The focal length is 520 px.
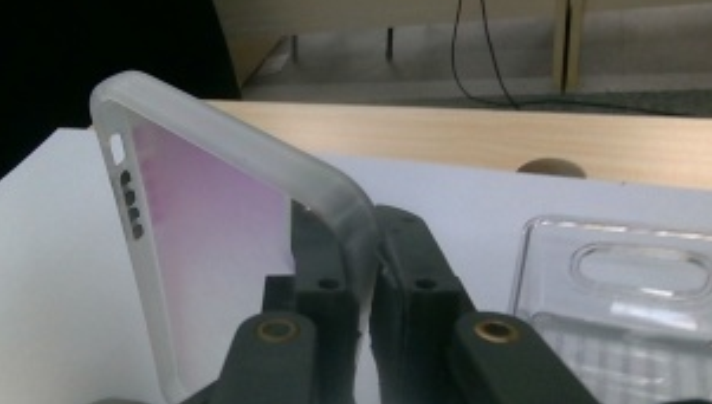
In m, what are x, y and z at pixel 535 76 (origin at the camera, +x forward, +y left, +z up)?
(1.692, -0.563, 0.395)

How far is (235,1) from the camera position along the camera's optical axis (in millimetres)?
1635

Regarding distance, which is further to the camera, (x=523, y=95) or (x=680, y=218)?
(x=523, y=95)

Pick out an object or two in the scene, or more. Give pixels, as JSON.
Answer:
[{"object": "case", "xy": [211, 242]}]

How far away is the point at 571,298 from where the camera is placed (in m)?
0.29

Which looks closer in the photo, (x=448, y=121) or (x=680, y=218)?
(x=680, y=218)

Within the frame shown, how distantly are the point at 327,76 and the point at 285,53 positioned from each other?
1.130 feet

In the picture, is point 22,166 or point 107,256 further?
point 22,166

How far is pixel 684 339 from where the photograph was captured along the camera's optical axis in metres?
0.26

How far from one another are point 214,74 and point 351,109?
3.399ft

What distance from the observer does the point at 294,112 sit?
540 mm

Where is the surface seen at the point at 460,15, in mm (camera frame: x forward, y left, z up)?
(1461, -282, 514)

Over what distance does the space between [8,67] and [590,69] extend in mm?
1575

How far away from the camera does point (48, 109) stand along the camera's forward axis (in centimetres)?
110.5

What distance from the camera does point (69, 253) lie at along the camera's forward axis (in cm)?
41.5

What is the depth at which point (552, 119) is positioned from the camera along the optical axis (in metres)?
0.45

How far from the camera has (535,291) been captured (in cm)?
28.4

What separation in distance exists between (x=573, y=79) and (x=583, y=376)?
147.4 cm
